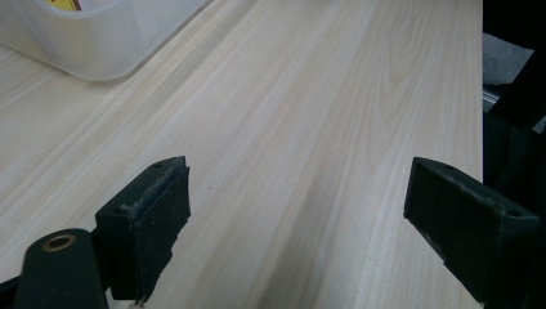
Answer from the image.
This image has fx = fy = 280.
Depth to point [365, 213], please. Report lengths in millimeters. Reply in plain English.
From the viewpoint of this photo, point [365, 213] is 152 mm away.
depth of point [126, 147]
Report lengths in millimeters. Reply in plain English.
The camera is separated from point [126, 147] by 150 mm.
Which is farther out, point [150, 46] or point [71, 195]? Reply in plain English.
As for point [150, 46] and point [71, 195], the farther away is point [150, 46].
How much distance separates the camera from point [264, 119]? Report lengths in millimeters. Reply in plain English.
From the viewpoint of this photo, point [264, 119] is 174 mm away.
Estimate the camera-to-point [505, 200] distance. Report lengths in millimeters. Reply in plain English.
Seen from the camera, point [505, 200] lies at a depth of 67 mm.
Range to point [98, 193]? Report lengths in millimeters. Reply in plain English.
From the viewpoint of this photo, point [98, 193] is 134 mm away.
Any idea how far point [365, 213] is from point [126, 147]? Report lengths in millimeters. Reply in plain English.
The real-world distance between point [365, 213] and point [126, 147] is approximately 133 mm.
